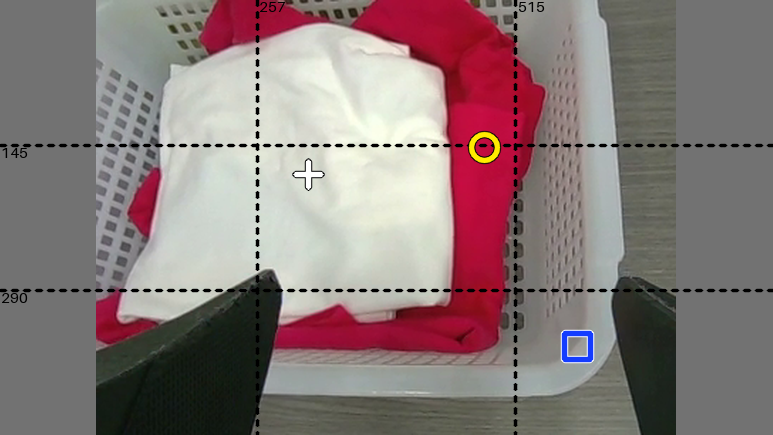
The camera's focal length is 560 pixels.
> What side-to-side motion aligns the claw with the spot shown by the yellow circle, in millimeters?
18 mm right
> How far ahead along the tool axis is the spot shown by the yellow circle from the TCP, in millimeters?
~177 mm
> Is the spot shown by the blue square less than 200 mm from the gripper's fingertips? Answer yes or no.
Yes
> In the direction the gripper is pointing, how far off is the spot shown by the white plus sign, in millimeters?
~160 mm
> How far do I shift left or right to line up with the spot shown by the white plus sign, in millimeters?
91 mm left
